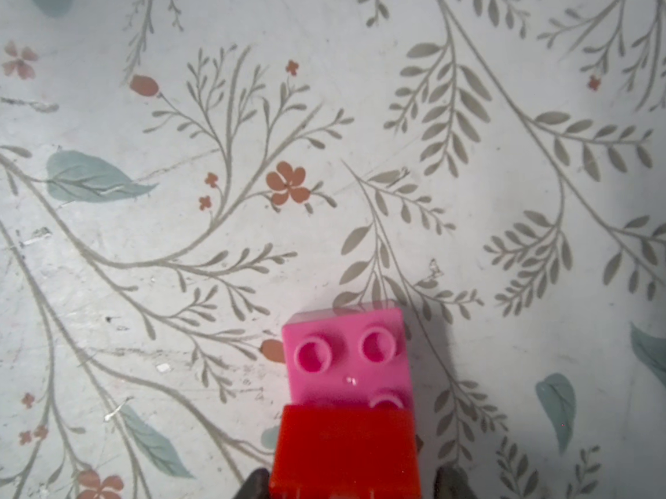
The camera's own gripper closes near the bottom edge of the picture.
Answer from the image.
* **gap fingertips the pink brick at 347,352 (metres):** 0.032
* **jaw alignment to the red brick at 347,459 (metres; count left and down as positive):** (0.003, -0.015)
